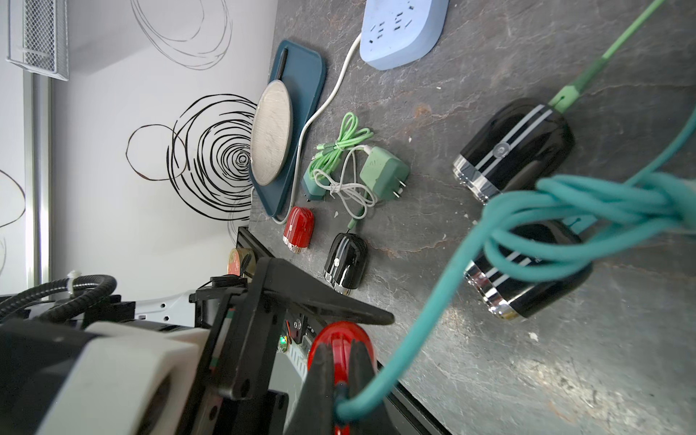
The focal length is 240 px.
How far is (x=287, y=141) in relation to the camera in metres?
0.450

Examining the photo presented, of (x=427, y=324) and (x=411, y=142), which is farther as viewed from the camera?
(x=411, y=142)

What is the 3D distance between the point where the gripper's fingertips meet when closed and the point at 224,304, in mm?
80

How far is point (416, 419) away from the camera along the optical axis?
0.807ft

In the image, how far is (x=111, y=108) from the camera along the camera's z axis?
0.506 metres

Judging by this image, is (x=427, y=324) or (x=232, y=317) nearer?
(x=427, y=324)

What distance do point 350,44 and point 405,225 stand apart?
0.885 ft

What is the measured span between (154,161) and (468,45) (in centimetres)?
65.1

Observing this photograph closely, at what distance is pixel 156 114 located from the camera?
551 millimetres

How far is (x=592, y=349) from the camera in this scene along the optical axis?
6.11 inches

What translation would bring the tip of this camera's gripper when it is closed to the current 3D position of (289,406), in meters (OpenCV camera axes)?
(-0.088, 0.256, 0.326)

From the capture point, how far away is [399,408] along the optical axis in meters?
0.262

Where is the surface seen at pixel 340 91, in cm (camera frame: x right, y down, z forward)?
(0.0, -17.7, 37.3)

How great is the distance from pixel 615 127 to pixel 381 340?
265 millimetres

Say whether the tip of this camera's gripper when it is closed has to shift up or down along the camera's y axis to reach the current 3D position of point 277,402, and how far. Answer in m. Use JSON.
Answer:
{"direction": "down", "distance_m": 0.059}

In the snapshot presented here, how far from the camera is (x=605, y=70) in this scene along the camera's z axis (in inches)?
6.17

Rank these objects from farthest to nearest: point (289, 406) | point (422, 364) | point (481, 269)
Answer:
point (289, 406), point (422, 364), point (481, 269)

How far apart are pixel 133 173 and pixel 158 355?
2.127ft

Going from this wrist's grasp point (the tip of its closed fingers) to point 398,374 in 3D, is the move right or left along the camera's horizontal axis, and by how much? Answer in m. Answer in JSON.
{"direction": "right", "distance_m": 0.017}

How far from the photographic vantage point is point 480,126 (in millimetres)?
214

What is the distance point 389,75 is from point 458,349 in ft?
0.944

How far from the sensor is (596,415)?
0.153 m

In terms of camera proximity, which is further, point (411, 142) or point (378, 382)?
point (411, 142)

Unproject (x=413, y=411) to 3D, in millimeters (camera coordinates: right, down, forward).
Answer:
(75, 186, 249)

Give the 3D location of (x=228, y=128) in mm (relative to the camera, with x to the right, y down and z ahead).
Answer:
(-295, -217, 644)

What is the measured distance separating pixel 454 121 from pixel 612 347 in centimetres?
18.9

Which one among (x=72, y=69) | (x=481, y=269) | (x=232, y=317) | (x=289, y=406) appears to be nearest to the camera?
(x=232, y=317)
